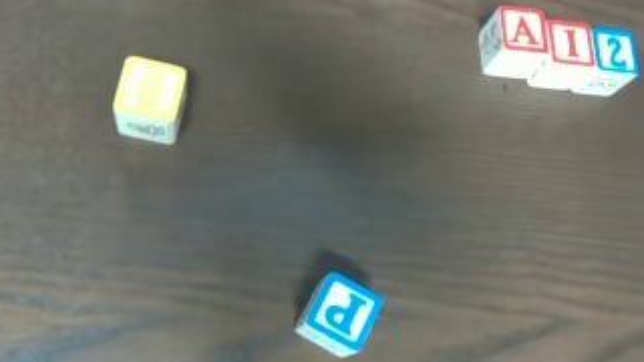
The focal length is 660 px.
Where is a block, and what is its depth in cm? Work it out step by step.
Pixel: (339, 316)
Edges: (323, 346), (357, 285)
Apparent size = √((357 − 323)² + (346 − 285)²) = 70 px
Real size ≈ 3.3 cm
Depth = focal length × real size / apparent size = 660 × 3.3 / 70 = 31.1 cm
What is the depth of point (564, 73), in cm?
39.4
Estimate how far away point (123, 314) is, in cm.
31.4
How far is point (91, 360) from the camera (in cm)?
30.6
